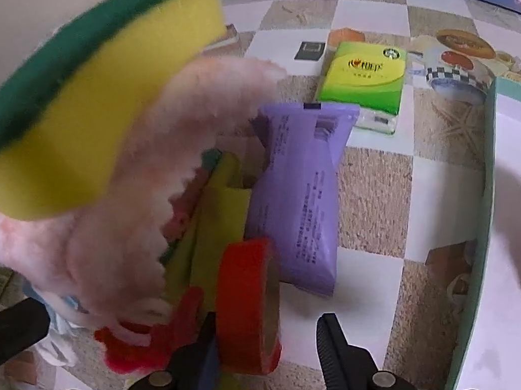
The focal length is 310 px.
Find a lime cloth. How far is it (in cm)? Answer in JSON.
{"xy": [213, 218], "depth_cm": 14.0}
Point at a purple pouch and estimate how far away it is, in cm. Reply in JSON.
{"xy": [302, 191], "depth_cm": 14.0}
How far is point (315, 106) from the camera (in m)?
0.157
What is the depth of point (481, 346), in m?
0.118
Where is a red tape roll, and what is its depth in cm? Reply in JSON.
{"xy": [246, 312], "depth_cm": 10.1}
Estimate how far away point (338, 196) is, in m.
0.163
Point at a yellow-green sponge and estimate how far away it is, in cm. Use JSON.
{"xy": [87, 107], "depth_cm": 5.4}
